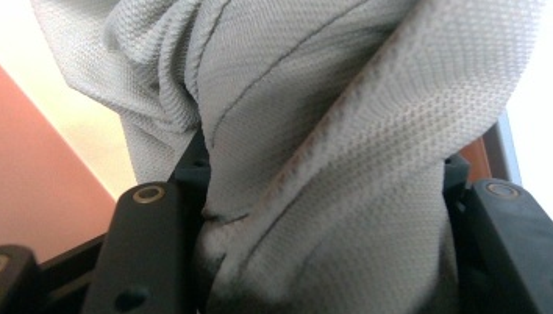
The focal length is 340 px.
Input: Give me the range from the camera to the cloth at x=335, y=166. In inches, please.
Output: 2.5 inches
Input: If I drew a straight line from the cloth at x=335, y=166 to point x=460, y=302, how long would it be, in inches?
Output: 1.6 inches
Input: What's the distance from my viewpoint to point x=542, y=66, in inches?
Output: 7.4 inches
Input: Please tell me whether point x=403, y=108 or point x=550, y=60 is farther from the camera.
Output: Point x=550, y=60
